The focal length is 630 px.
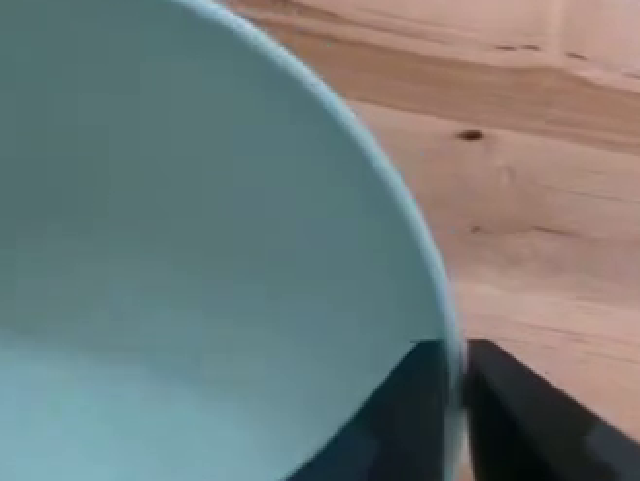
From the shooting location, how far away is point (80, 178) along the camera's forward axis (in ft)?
0.407

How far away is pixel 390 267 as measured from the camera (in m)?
0.109

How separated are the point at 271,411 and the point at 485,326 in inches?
3.25

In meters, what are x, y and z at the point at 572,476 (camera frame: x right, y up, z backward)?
(0.025, -0.023, -0.059)

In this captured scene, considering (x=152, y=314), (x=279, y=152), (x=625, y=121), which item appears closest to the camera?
(x=279, y=152)

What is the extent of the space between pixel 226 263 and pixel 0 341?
0.166ft

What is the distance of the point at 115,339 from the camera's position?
0.441 ft

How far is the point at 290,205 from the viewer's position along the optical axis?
114mm

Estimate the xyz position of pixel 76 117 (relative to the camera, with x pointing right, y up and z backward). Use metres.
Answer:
(-0.042, 0.021, -0.118)

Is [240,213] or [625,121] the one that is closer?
[240,213]

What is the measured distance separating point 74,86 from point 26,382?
0.062m

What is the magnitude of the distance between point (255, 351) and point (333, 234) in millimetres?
31

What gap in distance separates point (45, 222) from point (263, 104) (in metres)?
0.052

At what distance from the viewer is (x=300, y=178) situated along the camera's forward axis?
0.111 meters

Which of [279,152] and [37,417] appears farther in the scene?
[37,417]

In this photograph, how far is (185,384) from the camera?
0.133 m

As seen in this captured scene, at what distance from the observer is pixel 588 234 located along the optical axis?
0.581ft

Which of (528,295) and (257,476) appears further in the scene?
(528,295)

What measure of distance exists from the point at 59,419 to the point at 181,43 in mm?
82

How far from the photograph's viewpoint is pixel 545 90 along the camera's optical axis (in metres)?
0.172

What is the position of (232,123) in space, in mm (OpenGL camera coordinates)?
(-14, 20, -111)

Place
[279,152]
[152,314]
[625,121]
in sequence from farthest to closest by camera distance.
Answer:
[625,121] → [152,314] → [279,152]

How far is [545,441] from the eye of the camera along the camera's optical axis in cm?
6.6
